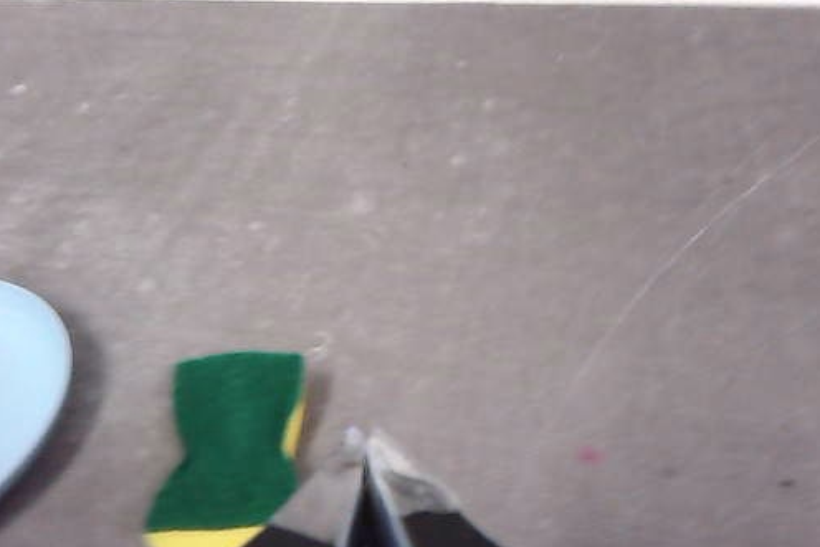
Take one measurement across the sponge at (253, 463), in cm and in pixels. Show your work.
Actual size ≈ 5.8 cm
Edge pixels: (182, 450), (298, 472)
Size in pixels = √((298 - 182)² + (472 - 450)²) = 118 px
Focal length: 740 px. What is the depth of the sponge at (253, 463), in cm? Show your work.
Distance = focal length × actual size / size in pixels = 740 × 5.8 / 118 = 36.4 cm
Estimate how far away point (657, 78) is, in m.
0.629
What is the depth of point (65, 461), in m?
0.387
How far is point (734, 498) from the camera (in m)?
0.350
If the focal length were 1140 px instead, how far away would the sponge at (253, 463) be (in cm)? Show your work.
Distance = focal length × actual size / size in pixels = 1140 × 5.8 / 118 = 56.0 cm
